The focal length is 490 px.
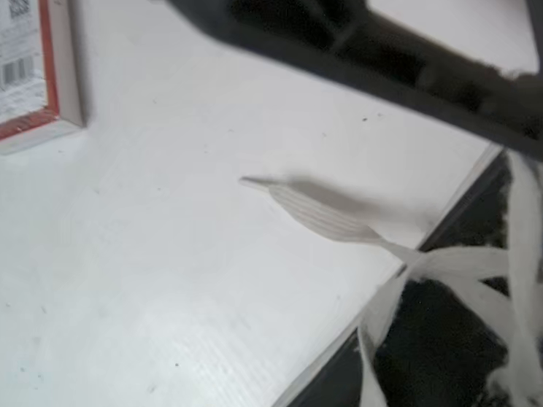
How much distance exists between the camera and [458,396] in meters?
0.143

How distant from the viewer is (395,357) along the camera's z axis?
151mm

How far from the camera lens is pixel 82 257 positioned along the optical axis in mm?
227

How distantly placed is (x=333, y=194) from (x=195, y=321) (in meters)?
0.075

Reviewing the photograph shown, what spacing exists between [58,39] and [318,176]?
136 millimetres

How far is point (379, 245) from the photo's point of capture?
0.181 metres

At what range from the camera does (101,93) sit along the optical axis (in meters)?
0.237

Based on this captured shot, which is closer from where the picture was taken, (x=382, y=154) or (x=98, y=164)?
(x=382, y=154)

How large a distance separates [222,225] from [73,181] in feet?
0.256

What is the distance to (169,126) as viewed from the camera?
8.73 inches

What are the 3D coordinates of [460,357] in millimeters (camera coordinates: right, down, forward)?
(58, 44, 145)

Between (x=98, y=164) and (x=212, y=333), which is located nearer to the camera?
(x=212, y=333)

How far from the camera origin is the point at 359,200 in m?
0.189

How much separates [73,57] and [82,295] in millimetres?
105

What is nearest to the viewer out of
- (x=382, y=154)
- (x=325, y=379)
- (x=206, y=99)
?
(x=325, y=379)

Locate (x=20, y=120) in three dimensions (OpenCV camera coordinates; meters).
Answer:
(-0.110, -0.034, 0.229)

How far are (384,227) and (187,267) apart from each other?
0.275 ft

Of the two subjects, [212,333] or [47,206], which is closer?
[212,333]

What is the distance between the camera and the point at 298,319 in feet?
0.625

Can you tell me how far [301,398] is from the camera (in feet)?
0.526

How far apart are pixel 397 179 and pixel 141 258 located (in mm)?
113

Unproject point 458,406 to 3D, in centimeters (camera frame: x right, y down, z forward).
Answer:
(5.7, 5.7, 14.3)

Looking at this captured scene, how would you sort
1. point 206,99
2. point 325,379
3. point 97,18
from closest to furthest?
1. point 325,379
2. point 206,99
3. point 97,18
